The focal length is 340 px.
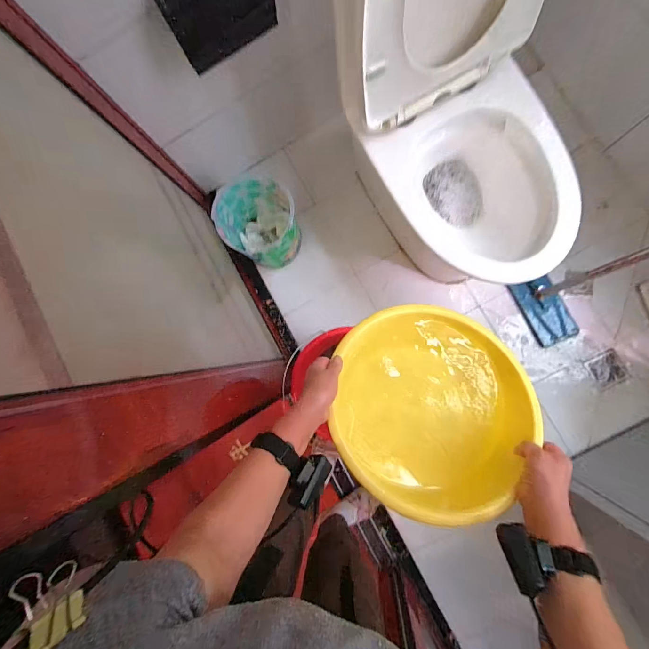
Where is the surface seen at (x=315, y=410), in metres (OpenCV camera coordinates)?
(-0.015, 0.124, 0.488)

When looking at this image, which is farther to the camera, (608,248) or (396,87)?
(608,248)

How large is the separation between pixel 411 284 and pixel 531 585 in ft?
2.94

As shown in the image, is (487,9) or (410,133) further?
(410,133)

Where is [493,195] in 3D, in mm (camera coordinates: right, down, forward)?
(429, -330, 888)

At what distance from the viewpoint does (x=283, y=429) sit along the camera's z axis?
17.95 inches

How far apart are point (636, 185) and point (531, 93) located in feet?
1.95

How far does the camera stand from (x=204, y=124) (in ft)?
3.28

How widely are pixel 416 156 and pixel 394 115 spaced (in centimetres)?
13.4

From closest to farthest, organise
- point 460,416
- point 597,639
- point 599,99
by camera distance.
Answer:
1. point 597,639
2. point 460,416
3. point 599,99

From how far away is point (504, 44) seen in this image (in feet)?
2.38

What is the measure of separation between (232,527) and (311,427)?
0.528 feet

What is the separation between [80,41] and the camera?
68.6cm

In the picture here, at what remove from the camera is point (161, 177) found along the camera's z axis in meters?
0.88

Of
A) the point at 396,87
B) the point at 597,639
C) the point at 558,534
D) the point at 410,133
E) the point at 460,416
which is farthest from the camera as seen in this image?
the point at 410,133

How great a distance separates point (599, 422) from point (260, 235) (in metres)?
1.26

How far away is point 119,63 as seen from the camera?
2.508ft

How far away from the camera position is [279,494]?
1.381 ft

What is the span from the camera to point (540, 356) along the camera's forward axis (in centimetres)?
113.1

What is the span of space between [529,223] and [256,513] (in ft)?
2.83

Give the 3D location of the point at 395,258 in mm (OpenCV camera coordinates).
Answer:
(236, -225, 1165)

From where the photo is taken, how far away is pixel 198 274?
2.566 ft
